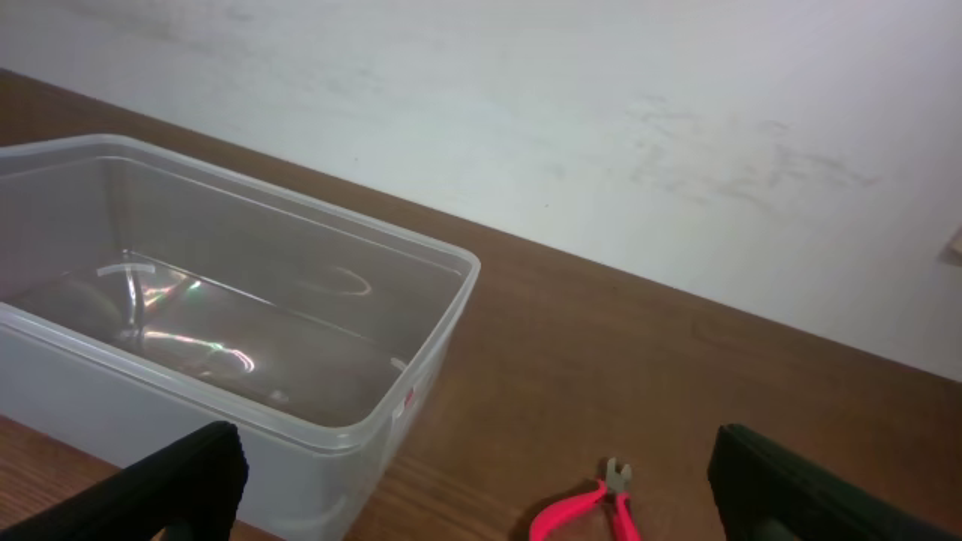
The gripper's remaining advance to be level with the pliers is 12.8 cm.
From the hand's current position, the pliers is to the right.
